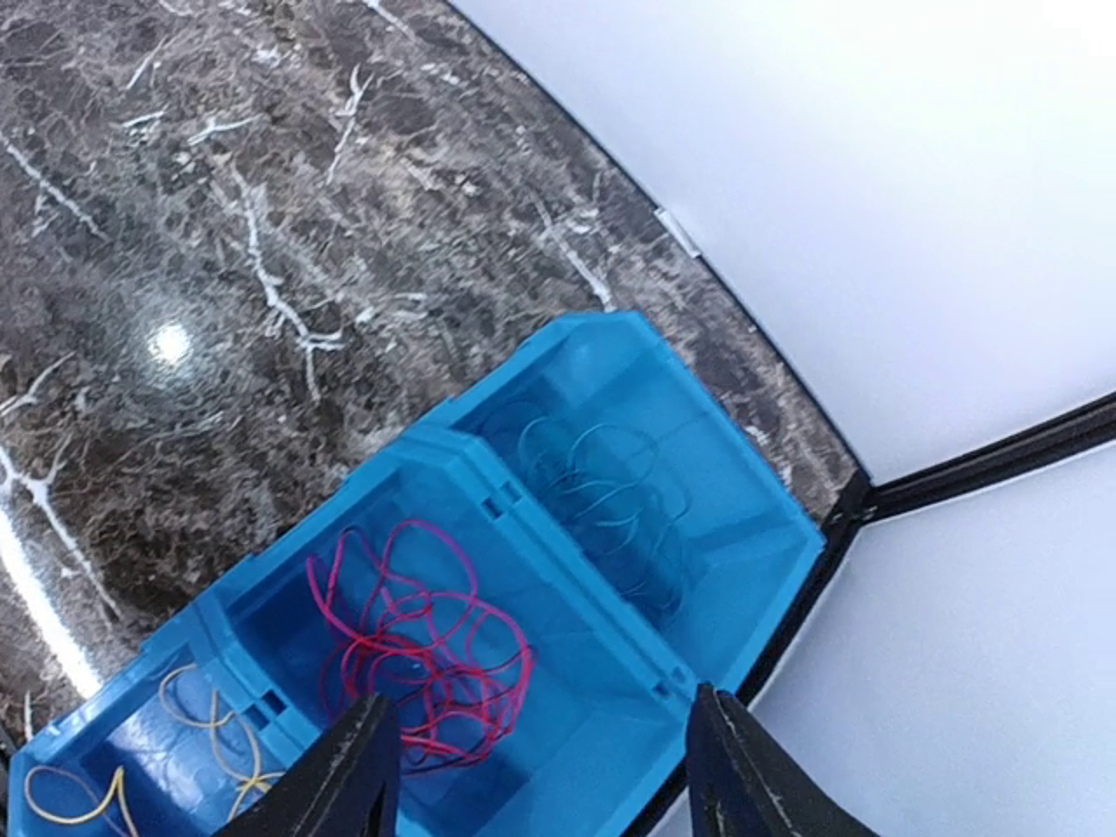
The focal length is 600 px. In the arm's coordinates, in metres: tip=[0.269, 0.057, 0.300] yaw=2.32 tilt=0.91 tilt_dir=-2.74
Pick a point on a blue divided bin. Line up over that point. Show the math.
Blue divided bin: at (595, 414)
Going straight down, the gripper lands at: (362, 667)
Gap right in the picture ≈ 0.150 m
Gap up in the picture ≈ 0.182 m
Picture right, in the arm's axes = (cos(yaw), sin(yaw)) = (cos(2.32), sin(2.32)) = (-0.681, 0.732)
Picture up, in the arm's axes = (-sin(yaw), cos(yaw)) = (-0.732, -0.681)
Move = gap right × picture right + gap up × picture up = 0.150 × (-0.681, 0.732) + 0.182 × (-0.732, -0.681) = (-0.235, -0.014) m
New position = tip + move = (0.269, 0.057) + (-0.235, -0.014) = (0.034, 0.043) m
Distance to move = √((-0.235)² + (-0.014)²) = 0.235 m
Lined up already (within 0.02 m)? 0.235 ≥ 0.02, so no
